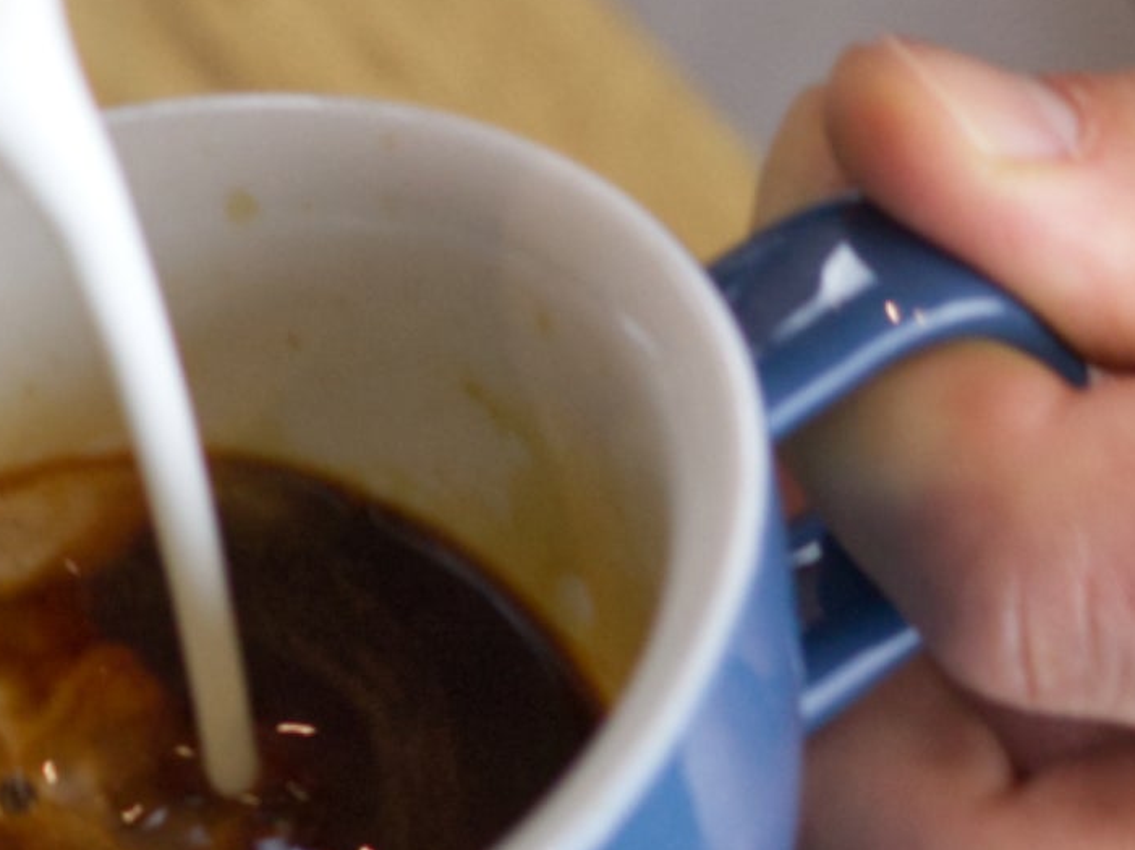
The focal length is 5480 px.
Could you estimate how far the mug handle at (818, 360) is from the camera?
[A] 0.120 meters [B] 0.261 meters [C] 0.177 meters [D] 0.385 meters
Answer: D
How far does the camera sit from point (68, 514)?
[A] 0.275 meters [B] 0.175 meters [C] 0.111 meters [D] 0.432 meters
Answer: D
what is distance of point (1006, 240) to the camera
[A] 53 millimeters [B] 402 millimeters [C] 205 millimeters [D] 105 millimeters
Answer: B
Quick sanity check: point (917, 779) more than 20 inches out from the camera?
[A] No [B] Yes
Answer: A
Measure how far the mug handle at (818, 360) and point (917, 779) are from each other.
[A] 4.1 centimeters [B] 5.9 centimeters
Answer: B
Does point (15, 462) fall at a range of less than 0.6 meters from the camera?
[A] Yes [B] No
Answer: A
